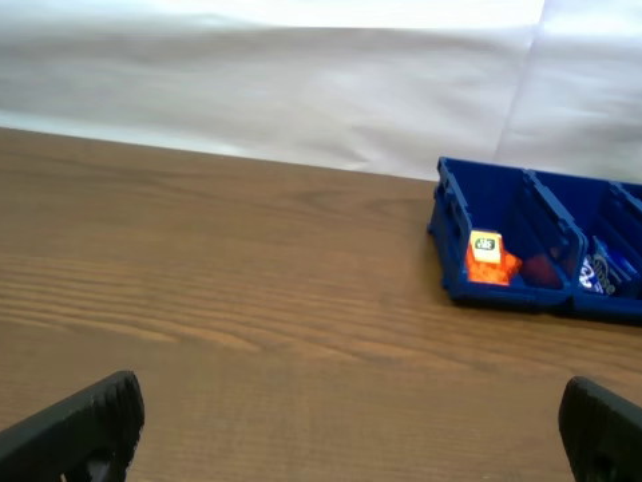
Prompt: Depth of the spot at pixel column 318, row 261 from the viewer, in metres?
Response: about 0.429 metres

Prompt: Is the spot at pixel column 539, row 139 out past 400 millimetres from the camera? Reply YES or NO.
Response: YES

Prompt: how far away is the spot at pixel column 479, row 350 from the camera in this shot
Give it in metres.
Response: about 0.347 metres

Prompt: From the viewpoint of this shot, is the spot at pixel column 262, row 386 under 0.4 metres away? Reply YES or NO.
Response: YES

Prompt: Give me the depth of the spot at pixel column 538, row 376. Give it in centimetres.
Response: about 32.7 centimetres

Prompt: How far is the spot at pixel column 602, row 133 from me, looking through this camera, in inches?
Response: about 21.2 inches

